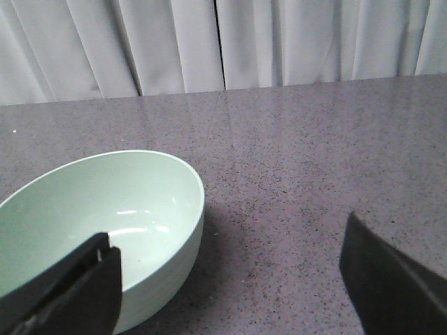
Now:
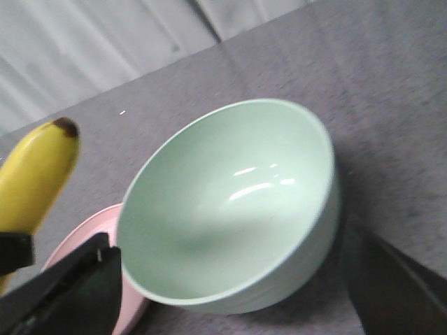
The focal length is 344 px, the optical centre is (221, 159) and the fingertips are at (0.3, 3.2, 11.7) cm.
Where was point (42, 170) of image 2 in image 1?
out of view
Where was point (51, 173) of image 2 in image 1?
out of view
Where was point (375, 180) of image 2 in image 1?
[232, 243]
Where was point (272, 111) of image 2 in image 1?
[168, 164]
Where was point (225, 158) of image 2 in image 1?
[113, 196]
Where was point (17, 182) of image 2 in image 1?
out of view
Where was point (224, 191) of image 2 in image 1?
[102, 227]
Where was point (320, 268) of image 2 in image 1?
[162, 308]
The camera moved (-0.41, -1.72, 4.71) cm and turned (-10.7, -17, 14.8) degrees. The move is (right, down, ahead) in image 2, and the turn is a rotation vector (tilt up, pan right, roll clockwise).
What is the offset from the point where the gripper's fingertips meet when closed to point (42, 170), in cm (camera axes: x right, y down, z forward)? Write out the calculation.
Same point in image 1: out of view, so can't triangulate
Estimated depth ≈ 21.1 cm
Right of the camera = (x - centre x) × depth / focal length = (42 - 221) × 21.1 / 344 = -11.0 cm
Down from the camera = (y - centre y) × depth / focal length = (170 - 159) × 21.1 / 344 = 0.7 cm
From the fingertips = (right, down, depth) - fingertips = (-11.0, 0.7, 21.1) - (0.3, 3.2, 11.7) = (-11.3, -2.5, 9.4) cm
Would the fingertips close on that exact spot? no
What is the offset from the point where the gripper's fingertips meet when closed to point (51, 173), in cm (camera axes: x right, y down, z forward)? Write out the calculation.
Same point in image 1: out of view, so can't triangulate
Estimated depth ≈ 21.4 cm
Right of the camera = (x - centre x) × depth / focal length = (51 - 221) × 21.4 / 344 = -10.6 cm
Down from the camera = (y - centre y) × depth / focal length = (173 - 159) × 21.4 / 344 = 0.9 cm
From the fingertips = (right, down, depth) - fingertips = (-10.6, 0.9, 21.4) - (0.3, 3.2, 11.7) = (-10.9, -2.3, 9.7) cm
Would the fingertips close on that exact spot? no
